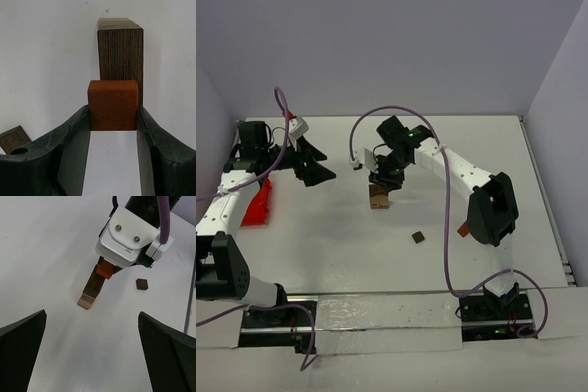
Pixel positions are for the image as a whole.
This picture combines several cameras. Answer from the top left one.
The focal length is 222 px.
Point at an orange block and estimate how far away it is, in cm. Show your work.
Pixel: (113, 105)
Endpoints: (88, 105), (138, 105)
Size in pixels = 138 - 88 = 50 px
Actual size ≈ 2.9 cm
Distance from the camera = focal length * actual size / size in pixels = 222 * 2.9 / 50 = 12.9 cm
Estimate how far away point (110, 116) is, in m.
0.13
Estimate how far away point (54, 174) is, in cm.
7.0
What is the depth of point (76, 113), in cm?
12.9
